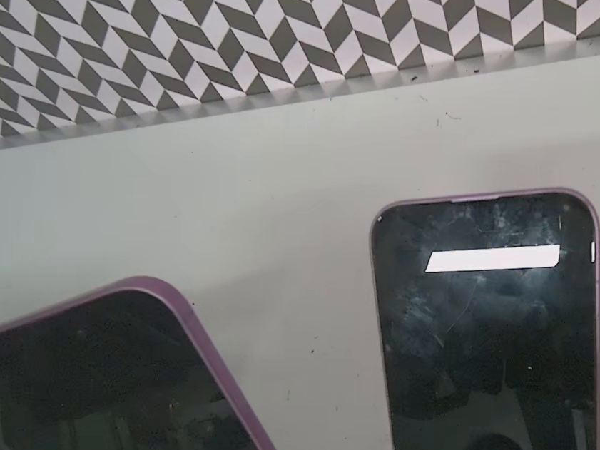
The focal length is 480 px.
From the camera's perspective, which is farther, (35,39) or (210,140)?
(35,39)

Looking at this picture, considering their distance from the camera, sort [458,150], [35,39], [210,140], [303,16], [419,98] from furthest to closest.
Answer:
[35,39] > [210,140] > [303,16] > [419,98] > [458,150]

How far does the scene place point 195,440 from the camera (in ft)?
0.502

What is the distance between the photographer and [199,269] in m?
0.394

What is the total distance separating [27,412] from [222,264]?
9.10 inches

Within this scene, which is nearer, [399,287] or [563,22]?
[399,287]

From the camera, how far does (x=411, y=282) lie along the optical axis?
142 mm

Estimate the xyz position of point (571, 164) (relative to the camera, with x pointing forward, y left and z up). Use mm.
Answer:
(291, -177, 41)

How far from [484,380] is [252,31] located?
367mm

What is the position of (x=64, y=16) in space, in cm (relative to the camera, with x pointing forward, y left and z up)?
(48.1, 16.9, 14.3)

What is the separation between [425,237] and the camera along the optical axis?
0.140 metres

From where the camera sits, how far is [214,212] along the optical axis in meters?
0.415

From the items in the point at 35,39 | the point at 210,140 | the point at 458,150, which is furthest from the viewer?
the point at 35,39

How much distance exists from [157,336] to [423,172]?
0.239 m

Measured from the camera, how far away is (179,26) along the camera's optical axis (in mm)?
457

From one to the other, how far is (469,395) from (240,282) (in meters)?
0.253

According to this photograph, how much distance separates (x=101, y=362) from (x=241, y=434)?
42mm

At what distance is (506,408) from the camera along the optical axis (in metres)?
0.129

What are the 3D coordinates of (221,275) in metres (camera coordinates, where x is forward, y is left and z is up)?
(0.382, 0.053, -0.038)

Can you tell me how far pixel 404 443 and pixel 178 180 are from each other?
0.340m

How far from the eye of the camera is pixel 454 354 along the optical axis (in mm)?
137

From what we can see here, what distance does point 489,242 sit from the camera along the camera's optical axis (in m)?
0.131

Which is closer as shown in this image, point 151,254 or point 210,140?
point 151,254
